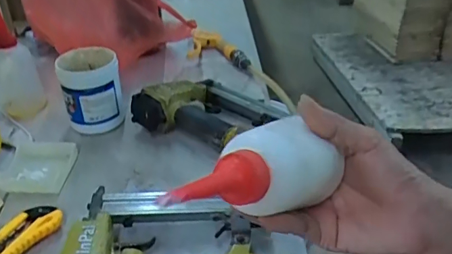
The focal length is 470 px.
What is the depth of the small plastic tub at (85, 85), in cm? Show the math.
Edge pixels: (89, 46), (89, 134)
True span across the line of sight: about 11.7 cm
Span in pixels = 134 - 46 = 88 px
Depth = focal length * true span / span in pixels = 470 * 11.7 / 88 = 62.5 cm
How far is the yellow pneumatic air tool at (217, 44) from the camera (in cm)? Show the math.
Edge pixels: (188, 52), (250, 65)
True span across the line of sight: about 11.0 cm
Span in pixels = sqrt((250 - 188)^2 + (65 - 52)^2) = 63 px
Depth = focal length * true span / span in pixels = 470 * 11.0 / 63 = 82.1 cm
